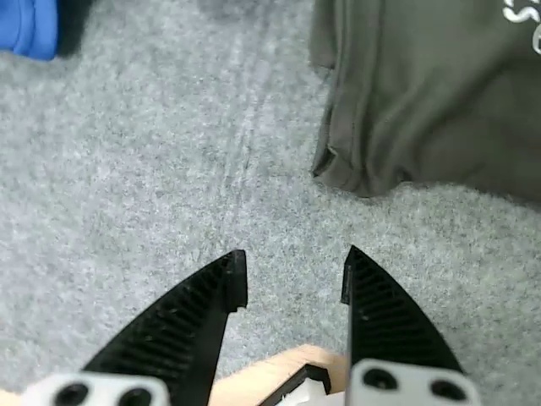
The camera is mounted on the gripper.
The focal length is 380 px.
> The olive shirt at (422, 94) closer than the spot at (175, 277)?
Yes.
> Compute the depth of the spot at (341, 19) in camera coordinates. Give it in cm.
17.3 cm.
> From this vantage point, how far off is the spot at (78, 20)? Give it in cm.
19.5 cm.
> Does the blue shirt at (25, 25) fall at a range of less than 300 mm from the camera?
Yes.
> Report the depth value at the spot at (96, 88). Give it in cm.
20.2 cm.
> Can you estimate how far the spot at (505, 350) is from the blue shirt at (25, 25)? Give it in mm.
290 mm.
